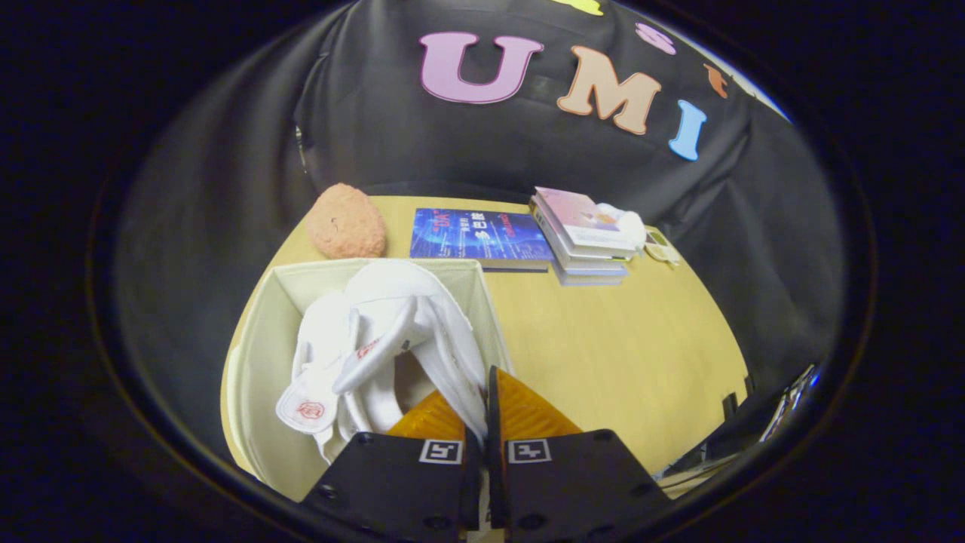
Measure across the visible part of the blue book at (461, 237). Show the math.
True size ≈ 25.5 cm
Edge pixels: (412, 235), (546, 243)
Apparent size = √((546 − 412)² + (243 − 235)²) = 134 px
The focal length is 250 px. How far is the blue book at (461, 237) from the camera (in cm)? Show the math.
Depth = focal length × true size / apparent size = 250 × 25.5 / 134 = 47.6 cm
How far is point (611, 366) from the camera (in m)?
0.336
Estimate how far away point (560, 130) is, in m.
0.572
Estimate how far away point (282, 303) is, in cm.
17.9
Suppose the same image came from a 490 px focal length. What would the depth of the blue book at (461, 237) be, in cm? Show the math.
Depth = focal length × true size / apparent size = 490 × 25.5 / 134 = 93.2 cm
